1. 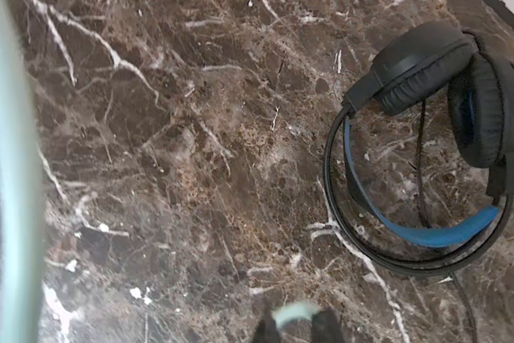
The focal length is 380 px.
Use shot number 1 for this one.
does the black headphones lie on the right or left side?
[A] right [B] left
[A] right

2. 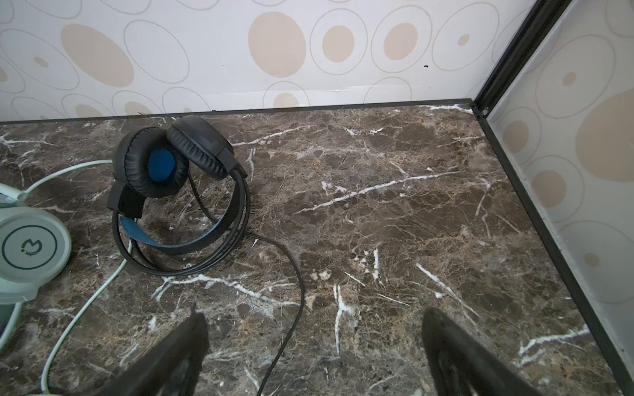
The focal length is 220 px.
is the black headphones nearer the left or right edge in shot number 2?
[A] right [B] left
[B] left

